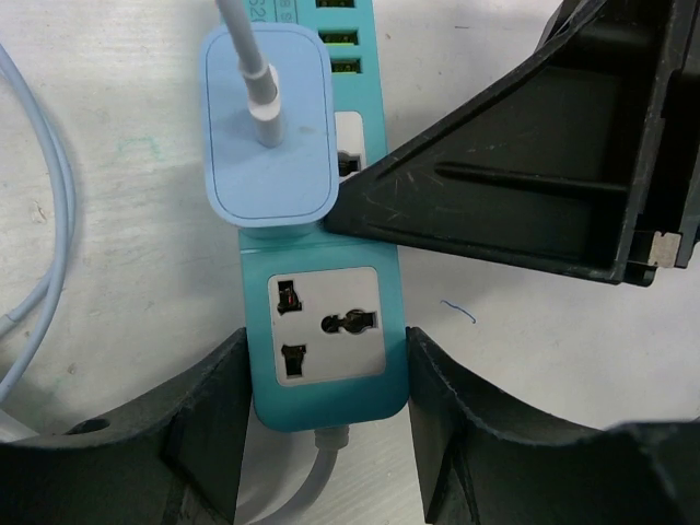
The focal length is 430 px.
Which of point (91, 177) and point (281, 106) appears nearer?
point (281, 106)

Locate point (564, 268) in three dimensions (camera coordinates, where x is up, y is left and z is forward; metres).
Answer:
(-0.001, -0.055, 0.112)

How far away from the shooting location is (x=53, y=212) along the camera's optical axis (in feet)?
0.436

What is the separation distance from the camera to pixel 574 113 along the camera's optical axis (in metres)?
0.114

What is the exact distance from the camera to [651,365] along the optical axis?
10.95 inches

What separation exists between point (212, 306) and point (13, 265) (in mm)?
60

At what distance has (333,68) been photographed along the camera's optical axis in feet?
0.448

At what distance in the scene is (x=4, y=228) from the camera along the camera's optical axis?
5.00 inches

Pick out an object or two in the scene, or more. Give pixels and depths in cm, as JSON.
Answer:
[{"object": "pale blue plug", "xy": [273, 184], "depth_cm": 10.1}]

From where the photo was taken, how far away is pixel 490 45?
226 mm

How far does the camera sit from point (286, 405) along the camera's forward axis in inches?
4.93

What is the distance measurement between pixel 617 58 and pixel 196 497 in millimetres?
143

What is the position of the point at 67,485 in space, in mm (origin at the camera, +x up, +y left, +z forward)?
(-25, 33, 48)

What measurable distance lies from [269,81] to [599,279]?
0.093 m

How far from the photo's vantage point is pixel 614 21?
10.5 cm

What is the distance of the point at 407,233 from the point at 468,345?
0.106 meters

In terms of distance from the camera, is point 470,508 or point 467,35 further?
point 467,35

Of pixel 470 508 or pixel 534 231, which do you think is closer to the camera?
pixel 470 508
